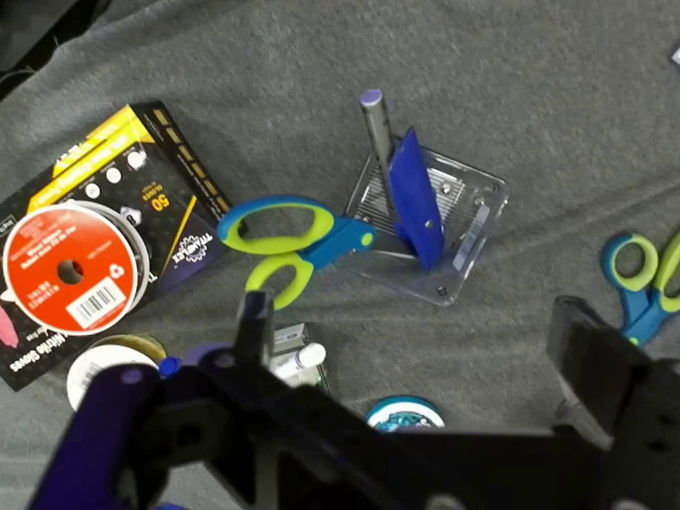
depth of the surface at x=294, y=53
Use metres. 0.407 m
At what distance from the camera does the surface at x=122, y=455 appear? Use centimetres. 8.4 cm
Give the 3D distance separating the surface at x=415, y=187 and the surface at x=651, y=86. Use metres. 0.214 m
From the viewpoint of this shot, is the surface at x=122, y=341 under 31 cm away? no
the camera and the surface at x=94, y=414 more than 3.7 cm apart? yes
